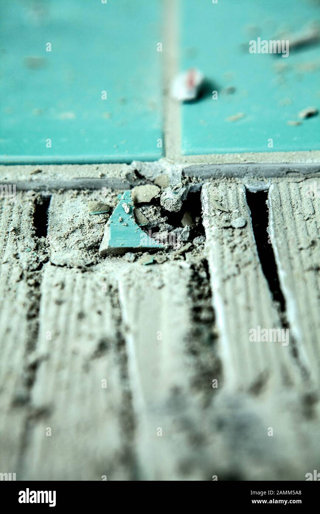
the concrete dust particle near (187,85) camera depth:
29.4 centimeters
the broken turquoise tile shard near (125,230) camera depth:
24.6 centimeters
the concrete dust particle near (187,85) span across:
1.4 centimeters
